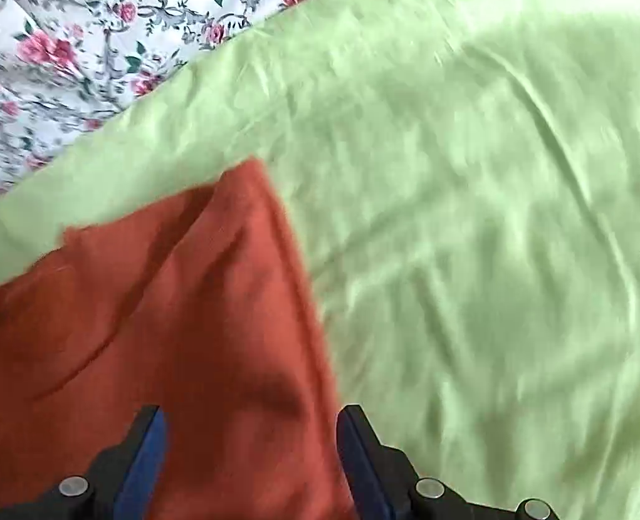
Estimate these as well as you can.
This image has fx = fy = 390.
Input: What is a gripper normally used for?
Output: Grasping and holding objects
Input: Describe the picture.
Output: A rust-red piece of fabric lies on a wrinkled light green cloth beside a white floral-patterned fabric, with two dark gripper fingers at the bottom edge.
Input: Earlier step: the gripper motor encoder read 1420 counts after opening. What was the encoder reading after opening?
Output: 1420 counts
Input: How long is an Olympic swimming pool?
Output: 50 metres
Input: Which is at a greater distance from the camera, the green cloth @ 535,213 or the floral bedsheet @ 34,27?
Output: the floral bedsheet
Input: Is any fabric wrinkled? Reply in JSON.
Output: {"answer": "yes"}
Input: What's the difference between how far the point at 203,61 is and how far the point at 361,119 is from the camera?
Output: 0.05 metres
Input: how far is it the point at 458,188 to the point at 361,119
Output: 0.07 metres
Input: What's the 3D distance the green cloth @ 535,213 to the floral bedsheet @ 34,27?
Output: 0.35 metres
